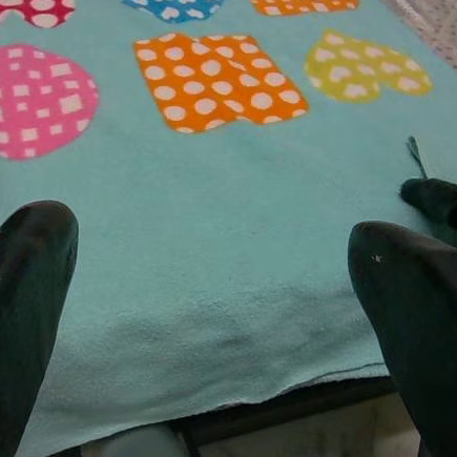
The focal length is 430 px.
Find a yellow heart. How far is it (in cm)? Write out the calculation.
Position in the image: (348, 67)
Edges: (307, 57), (426, 92)
Apparent size = √((426 - 307)² + (92 - 57)²) = 124 px
Actual size ≈ 12.2 cm
Distance = focal length · actual size / apparent size = 430 · 12.2 / 124 = 42.3 cm
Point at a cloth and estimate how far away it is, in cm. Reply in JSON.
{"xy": [217, 193], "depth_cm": 31.7}
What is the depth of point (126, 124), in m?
0.355
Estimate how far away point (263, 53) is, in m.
0.440
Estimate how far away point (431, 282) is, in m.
0.071
